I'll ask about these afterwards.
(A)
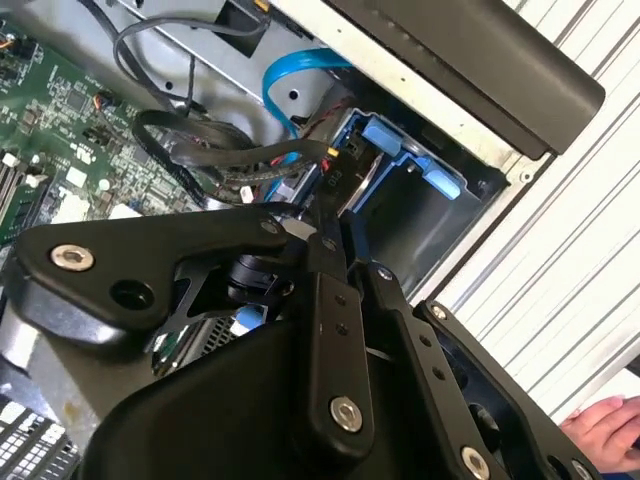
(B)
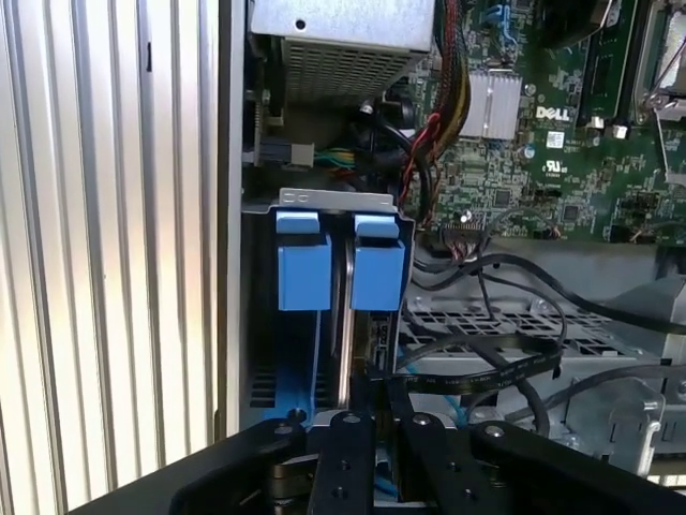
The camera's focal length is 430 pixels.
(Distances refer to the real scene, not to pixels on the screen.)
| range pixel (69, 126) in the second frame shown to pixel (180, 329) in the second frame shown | 0.162 m. |
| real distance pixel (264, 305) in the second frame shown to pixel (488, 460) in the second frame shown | 0.233 m. |
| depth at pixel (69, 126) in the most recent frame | 0.286 m. |
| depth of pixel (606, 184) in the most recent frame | 0.325 m. |
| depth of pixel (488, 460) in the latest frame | 0.095 m. |
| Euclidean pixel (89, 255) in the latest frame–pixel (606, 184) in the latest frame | 0.391 m. |
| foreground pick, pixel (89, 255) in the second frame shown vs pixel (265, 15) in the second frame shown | Pixel (265, 15) in the second frame shown. |
